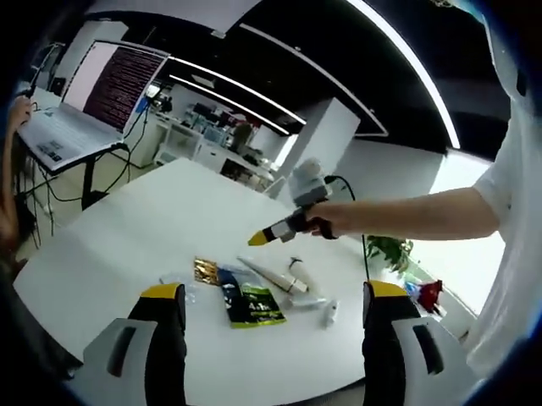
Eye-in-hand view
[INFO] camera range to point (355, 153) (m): 3.71
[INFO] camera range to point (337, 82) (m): 2.27
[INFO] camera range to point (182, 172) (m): 0.79
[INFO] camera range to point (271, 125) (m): 5.52
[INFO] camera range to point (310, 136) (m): 2.90
